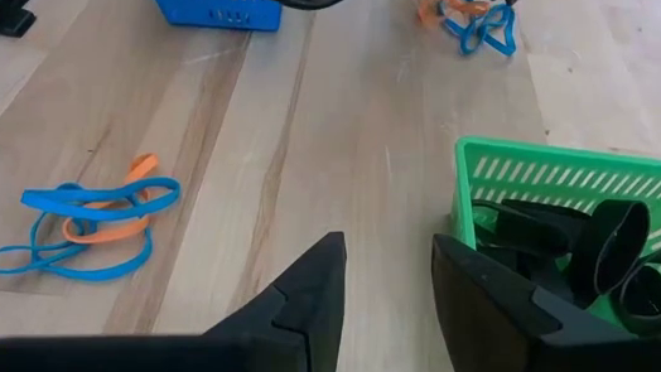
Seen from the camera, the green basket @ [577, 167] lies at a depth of 0.219 metres.
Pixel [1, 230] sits 0.231 metres from the camera.
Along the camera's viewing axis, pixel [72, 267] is 0.220 metres out.
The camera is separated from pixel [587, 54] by 0.351 metres.
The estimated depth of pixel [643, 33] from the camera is 0.375 metres.
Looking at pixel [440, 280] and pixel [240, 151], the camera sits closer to pixel [440, 280].
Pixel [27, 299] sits 0.212 metres from the camera.
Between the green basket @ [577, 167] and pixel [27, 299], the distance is 0.296 metres.
